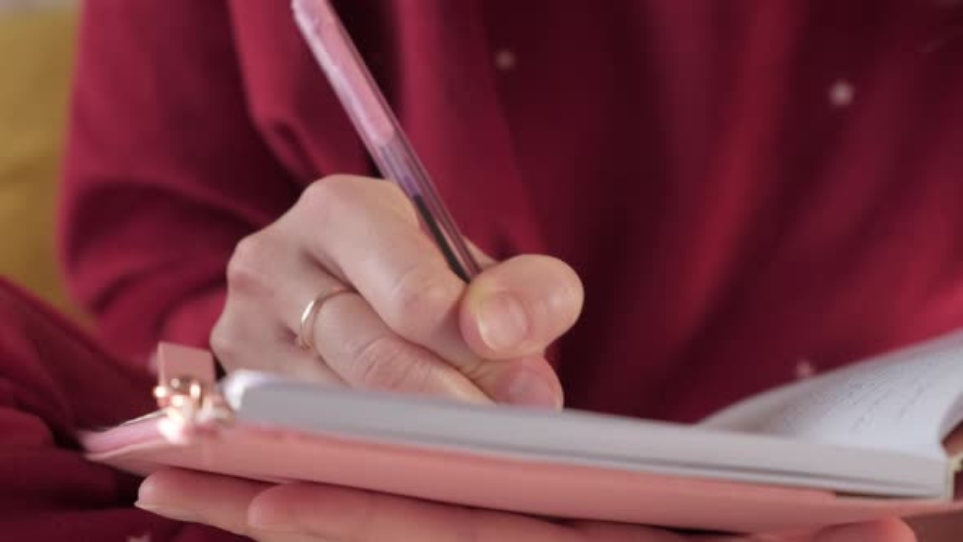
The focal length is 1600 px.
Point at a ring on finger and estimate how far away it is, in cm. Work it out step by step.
Position in the image: (314, 314)
Edges: (297, 345), (337, 284)
Size in the image = √((337 - 297)² + (345 - 284)²) = 73 px
True size ≈ 2.0 cm
Distance = focal length · true size / size in the image = 1600 · 2.0 / 73 = 43.8 cm
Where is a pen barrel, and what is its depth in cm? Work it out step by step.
Position in the image: (426, 204)
Edges: (389, 142), (472, 276)
Size in the image = √((472 - 389)² + (276 - 142)²) = 158 px
True size ≈ 4.4 cm
Distance = focal length · true size / size in the image = 1600 · 4.4 / 158 = 44.6 cm
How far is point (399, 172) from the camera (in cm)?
44.5
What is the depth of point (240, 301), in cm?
47.4
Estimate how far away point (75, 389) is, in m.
0.485
